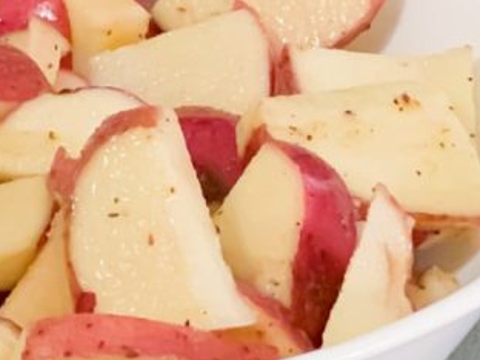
Estimate the camera's range to the cubed red potato at pixel (125, 350). Measure in m. Leave out the unit.
0.565
